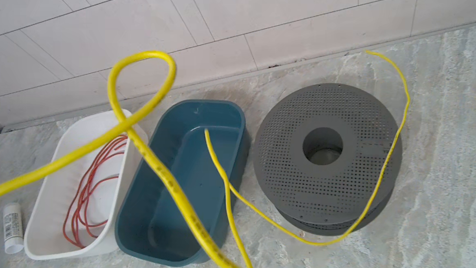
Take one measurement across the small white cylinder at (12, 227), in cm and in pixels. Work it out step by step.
Real size ≈ 9.7 cm
Endpoints: (11, 202), (14, 253)
Apparent size = sqrt((14 - 11)^2 + (253 - 202)^2) = 51 px
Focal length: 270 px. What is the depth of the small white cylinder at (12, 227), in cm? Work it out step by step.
Depth = focal length * real size / apparent size = 270 * 9.7 / 51 = 51.4 cm
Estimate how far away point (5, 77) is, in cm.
59.9
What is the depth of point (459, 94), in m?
0.432
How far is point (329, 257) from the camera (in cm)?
37.2
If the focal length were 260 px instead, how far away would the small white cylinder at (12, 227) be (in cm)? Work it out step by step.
Depth = focal length * real size / apparent size = 260 * 9.7 / 51 = 49.5 cm
